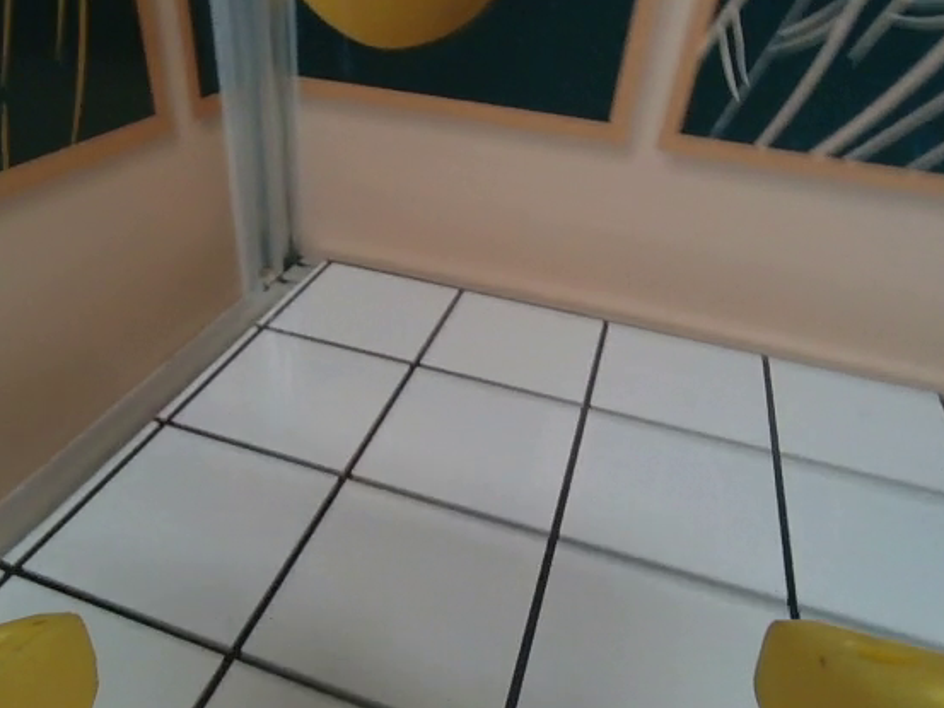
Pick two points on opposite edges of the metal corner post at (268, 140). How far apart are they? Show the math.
Actual size ≈ 5.1 cm
Edge pixels: (225, 143), (295, 139)
Apparent size = √((295 − 225)² + (143 − 139)²) = 70 px
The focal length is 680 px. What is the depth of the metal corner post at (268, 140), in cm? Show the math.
Depth = focal length × actual size / apparent size = 680 × 5.1 / 70 = 49.5 cm
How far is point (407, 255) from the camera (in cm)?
51.6
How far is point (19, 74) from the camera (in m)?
0.308
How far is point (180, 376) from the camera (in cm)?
37.6
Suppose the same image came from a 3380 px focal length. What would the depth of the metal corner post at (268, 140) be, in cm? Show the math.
Depth = focal length × actual size / apparent size = 3380 × 5.1 / 70 = 246.3 cm
